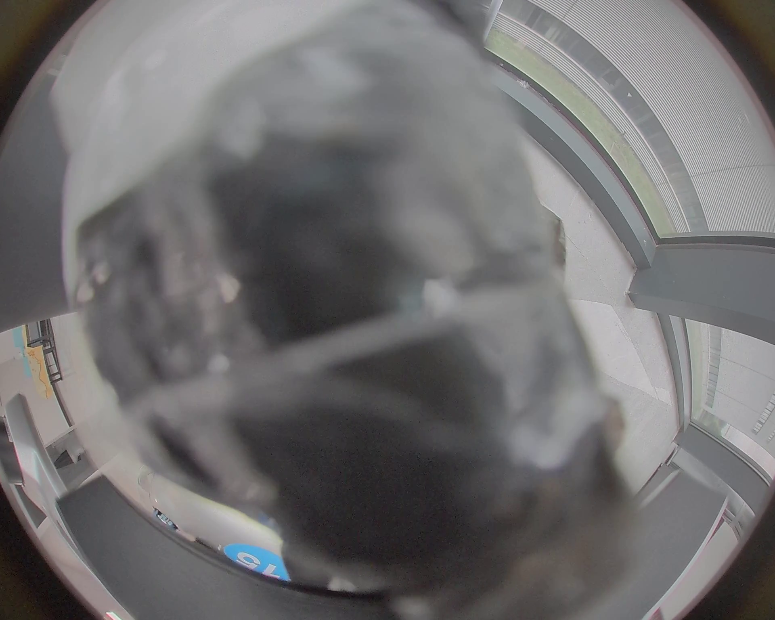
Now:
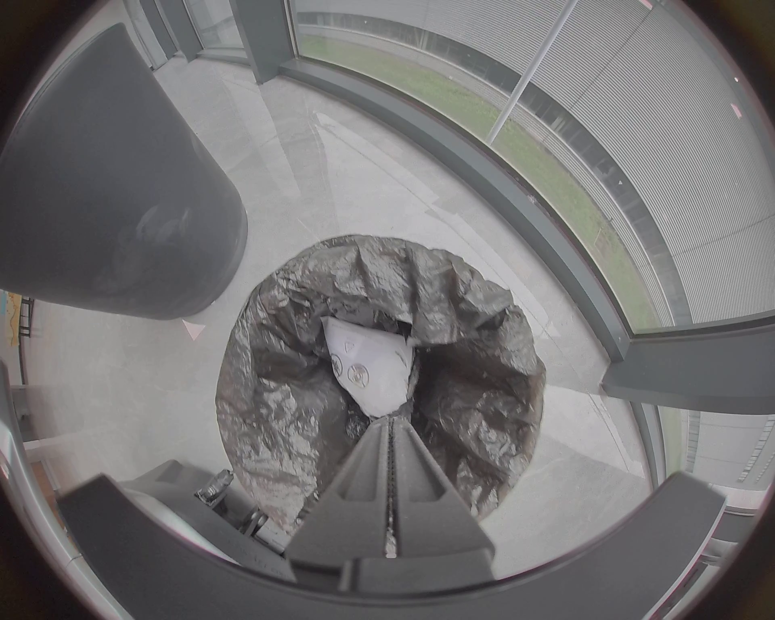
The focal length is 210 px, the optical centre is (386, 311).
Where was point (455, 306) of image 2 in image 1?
moved
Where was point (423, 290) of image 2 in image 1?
moved
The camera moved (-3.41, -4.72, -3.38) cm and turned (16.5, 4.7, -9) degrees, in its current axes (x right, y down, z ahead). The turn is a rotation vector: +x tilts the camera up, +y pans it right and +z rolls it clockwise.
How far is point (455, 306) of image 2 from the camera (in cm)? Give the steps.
In image 1: it moved, so can't triangulate
Depth by eye: about 12.1 cm
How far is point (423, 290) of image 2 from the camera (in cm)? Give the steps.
In image 1: it moved, so can't triangulate
Depth by eye: about 11.6 cm
